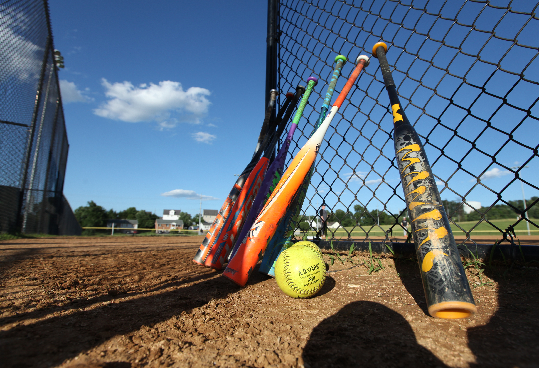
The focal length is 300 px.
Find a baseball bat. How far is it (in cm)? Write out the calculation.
Location: (426, 214)
Opposite edges: (379, 42), (456, 318)
Apparent size = sqrt((456 - 379)^2 + (318 - 42)^2) = 287 px
Physical size ≈ 69.0 cm
Depth = focal length * physical size / apparent size = 300 * 69.0 / 287 = 72.1 cm
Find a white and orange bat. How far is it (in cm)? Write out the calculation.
Location: (284, 194)
Opposite edges: (232, 279), (365, 56)
Apparent size = sqrt((365 - 232)^2 + (279 - 56)^2) = 260 px
Physical size ≈ 85.9 cm
Depth = focal length * physical size / apparent size = 300 * 85.9 / 260 = 99.1 cm
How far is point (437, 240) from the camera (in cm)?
71.0
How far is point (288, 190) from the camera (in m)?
1.022
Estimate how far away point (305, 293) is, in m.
0.863
